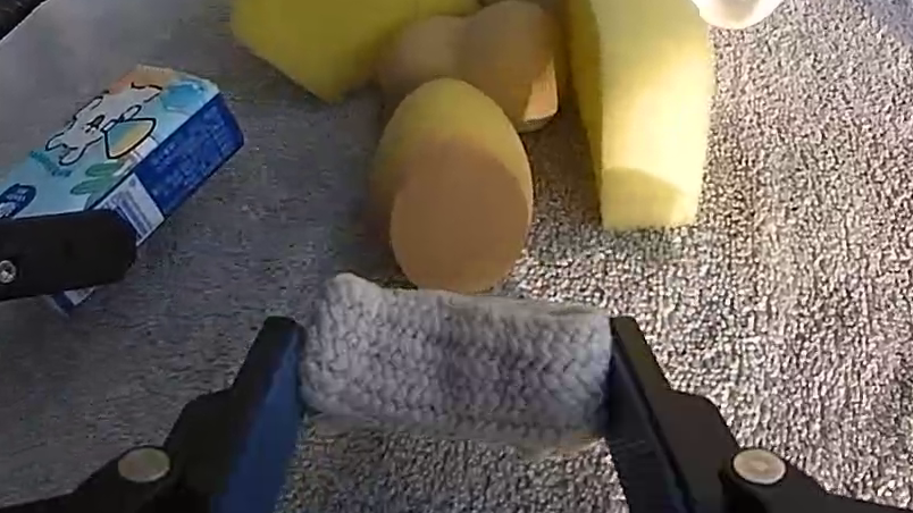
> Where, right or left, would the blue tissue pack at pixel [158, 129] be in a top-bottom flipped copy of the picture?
left
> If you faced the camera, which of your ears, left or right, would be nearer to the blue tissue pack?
right
